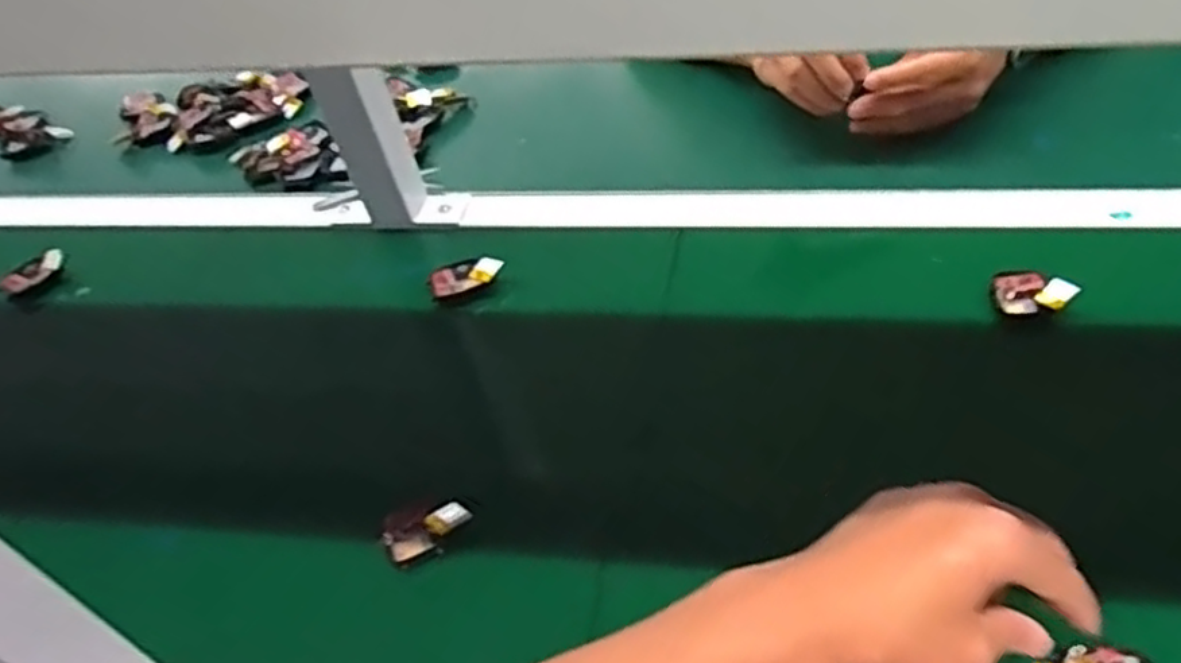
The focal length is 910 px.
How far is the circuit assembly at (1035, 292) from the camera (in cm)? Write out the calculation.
Opposite edges: (990, 295), (1081, 289)
Physical span ≈ 6.2 cm
Apparent span = √((1081 − 990)² + (295 − 289)²) = 91 px
Distance = focal length × physical span ÷ apparent span = 910 × 6.2 ÷ 91 = 62.0 cm
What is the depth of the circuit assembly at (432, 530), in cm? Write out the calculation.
Opposite edges: (383, 548), (471, 511)
Physical span ≈ 5.9 cm
Apparent span = √((471 − 383)² + (548 − 511)²) = 95 px
Distance = focal length × physical span ÷ apparent span = 910 × 5.9 ÷ 95 = 56.5 cm
